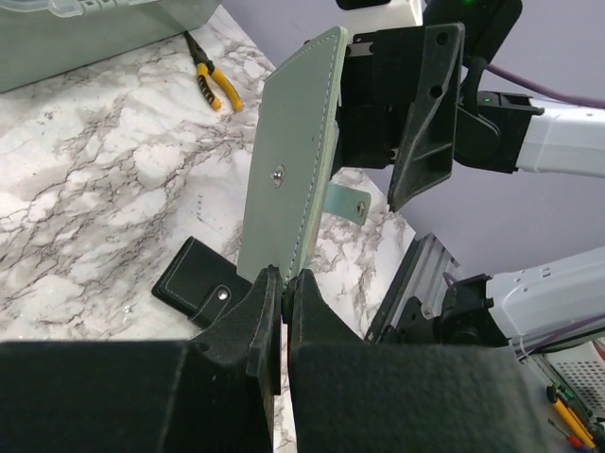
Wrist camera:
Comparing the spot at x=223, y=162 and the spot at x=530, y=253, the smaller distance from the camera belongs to the spot at x=223, y=162.
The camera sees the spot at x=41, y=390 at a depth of 3 cm.
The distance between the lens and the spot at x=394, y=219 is 72 cm.
